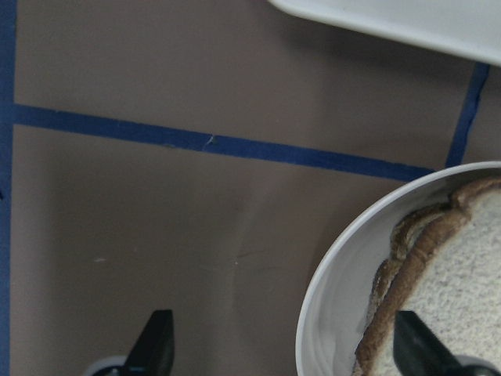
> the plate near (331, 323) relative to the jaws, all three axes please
35mm right; 30mm down; 57mm forward
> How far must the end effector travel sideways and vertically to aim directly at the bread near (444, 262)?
90mm right; 14mm up
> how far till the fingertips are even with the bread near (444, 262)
38mm
